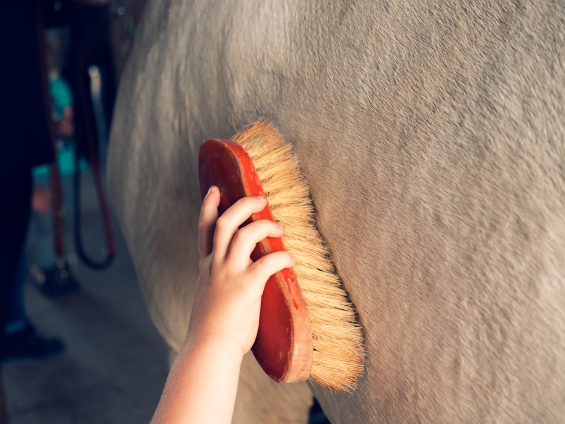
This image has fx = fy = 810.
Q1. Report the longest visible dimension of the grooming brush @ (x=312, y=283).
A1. Roughly 7.7 in

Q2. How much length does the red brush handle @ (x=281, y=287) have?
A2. Roughly 7.1 in

